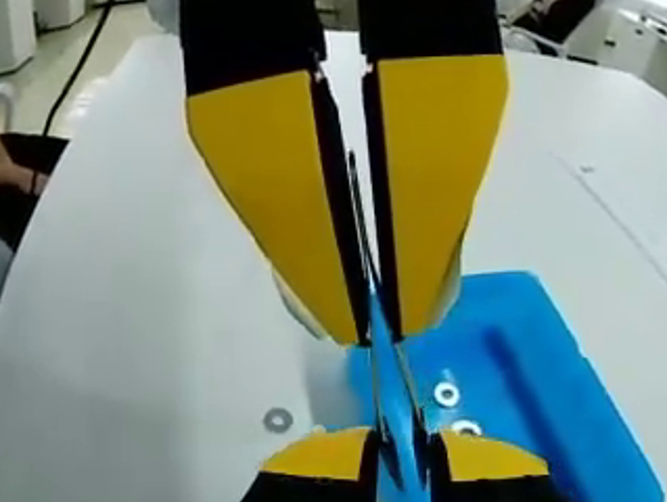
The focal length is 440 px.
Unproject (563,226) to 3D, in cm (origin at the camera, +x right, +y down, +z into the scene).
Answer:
(21.6, -2.2, 37.8)

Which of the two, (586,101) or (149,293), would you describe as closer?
(149,293)

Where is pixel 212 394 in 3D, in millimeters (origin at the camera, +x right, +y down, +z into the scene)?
(-72, 81, 239)

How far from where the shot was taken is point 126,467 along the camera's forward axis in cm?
19.9

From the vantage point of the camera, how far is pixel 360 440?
0.096 metres

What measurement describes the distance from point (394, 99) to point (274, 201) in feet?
0.078

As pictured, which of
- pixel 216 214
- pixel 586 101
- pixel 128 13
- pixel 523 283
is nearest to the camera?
pixel 523 283

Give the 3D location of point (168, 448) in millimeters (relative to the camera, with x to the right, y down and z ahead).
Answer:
(-93, 105, 211)

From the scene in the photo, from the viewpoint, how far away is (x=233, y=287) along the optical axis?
0.980ft

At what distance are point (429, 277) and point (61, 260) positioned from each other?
0.325m

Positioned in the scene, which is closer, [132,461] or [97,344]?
[132,461]

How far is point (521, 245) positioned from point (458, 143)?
1.061 feet

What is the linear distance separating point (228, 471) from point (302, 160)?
197mm

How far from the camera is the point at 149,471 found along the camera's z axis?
0.200 m

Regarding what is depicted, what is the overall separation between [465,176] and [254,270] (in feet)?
0.853

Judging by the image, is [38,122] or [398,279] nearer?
[398,279]

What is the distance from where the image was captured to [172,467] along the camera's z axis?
204mm

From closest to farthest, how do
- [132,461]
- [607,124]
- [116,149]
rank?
[132,461] < [116,149] < [607,124]

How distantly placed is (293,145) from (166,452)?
20.9 centimetres

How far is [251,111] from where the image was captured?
64mm

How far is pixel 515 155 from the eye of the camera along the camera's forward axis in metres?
0.470

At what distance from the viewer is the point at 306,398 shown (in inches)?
9.56

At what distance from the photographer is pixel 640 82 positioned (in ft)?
2.870
